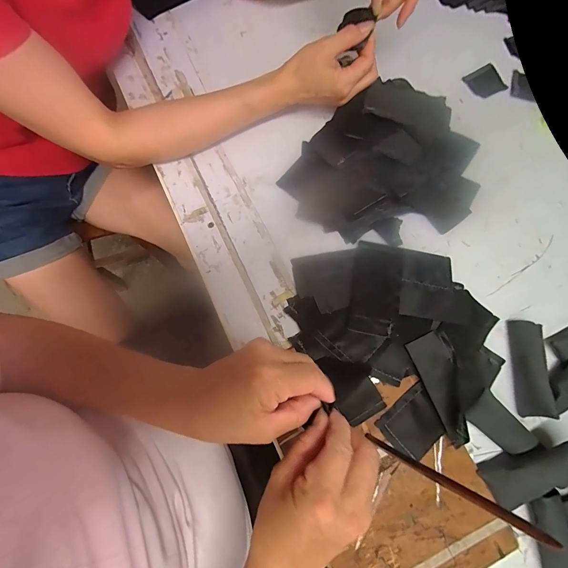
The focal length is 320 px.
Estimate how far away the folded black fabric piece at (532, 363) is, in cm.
36.0
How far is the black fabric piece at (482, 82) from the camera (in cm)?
48.1
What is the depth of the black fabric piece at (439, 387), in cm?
34.5
